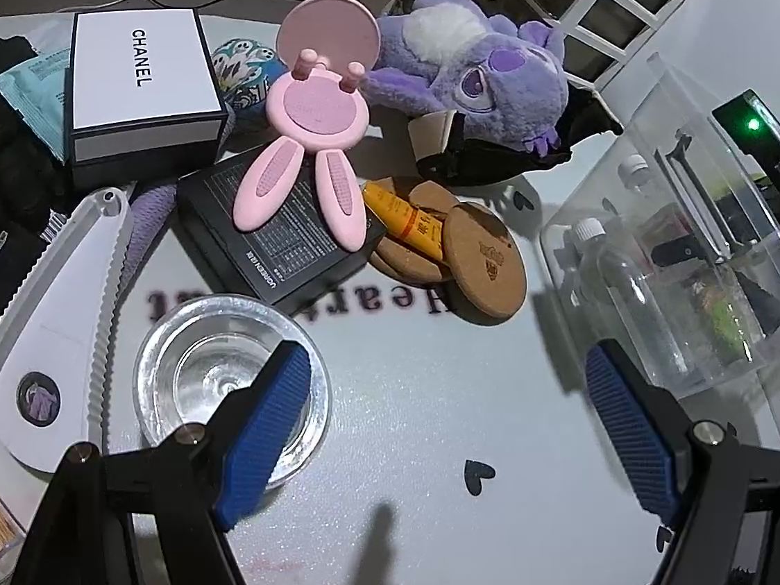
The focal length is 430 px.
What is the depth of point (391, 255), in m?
0.300
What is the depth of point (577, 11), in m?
0.558
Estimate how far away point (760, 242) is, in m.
0.200
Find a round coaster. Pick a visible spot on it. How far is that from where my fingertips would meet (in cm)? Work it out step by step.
Where the fingertips would meet: at (444, 345), depth ≈ 13.1 cm
Round coaster: at (481, 254), depth ≈ 32.6 cm
Forward = object depth − fingertip depth = 32.6 − 13.1 = 19.5 cm
Right of the fingertips ≈ 2.8 cm
Down from the fingertips ≈ -1.9 cm
Straight-line distance = √(forward² + right² + down²) = √(19.5² + 2.8² + (-1.9)²) = 19.8 cm
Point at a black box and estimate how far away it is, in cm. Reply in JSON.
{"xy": [284, 263], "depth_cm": 22.5}
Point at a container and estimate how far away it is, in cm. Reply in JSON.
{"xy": [212, 345], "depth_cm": 14.4}
